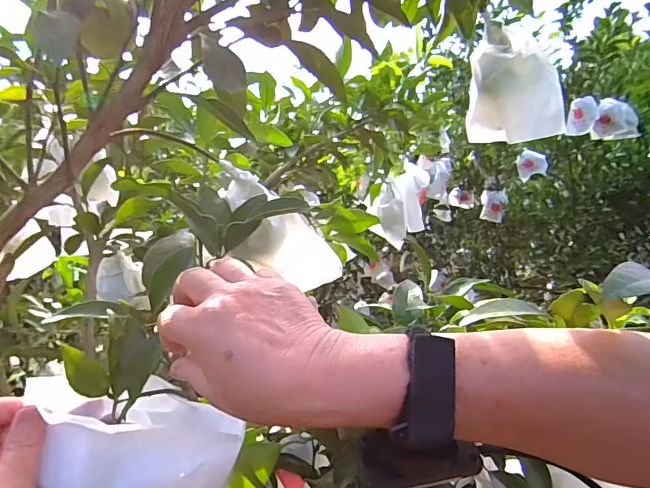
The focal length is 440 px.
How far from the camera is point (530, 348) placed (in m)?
0.227

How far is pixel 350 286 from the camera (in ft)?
8.934

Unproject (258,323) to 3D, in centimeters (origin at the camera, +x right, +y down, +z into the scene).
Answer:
(-3.7, 4.5, 25.4)

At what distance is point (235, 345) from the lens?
9.59 inches

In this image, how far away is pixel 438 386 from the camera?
217 millimetres

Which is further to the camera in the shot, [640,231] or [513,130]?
[640,231]

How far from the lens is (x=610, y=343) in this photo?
228 millimetres

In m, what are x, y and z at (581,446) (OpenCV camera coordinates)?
(0.129, 0.102, 0.217)

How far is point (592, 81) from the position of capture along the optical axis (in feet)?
5.470

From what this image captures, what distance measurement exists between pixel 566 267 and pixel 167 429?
2012mm

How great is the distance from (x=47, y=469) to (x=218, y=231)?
0.626ft

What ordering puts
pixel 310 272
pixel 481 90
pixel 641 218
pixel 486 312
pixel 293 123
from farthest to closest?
pixel 641 218, pixel 293 123, pixel 481 90, pixel 310 272, pixel 486 312

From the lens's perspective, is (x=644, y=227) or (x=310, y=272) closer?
(x=310, y=272)

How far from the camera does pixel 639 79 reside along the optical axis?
1893mm

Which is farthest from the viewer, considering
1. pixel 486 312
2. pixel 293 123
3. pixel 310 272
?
pixel 293 123

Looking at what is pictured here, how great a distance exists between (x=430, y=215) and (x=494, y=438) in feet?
5.670

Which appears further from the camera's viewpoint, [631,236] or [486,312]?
[631,236]

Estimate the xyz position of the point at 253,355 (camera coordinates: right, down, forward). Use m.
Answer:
(-0.038, 0.060, 0.241)

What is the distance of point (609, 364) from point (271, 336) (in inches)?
6.95

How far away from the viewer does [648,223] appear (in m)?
2.025

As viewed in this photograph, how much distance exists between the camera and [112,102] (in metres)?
0.316

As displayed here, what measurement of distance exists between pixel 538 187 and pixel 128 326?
220.0 cm

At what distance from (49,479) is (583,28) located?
6.874ft
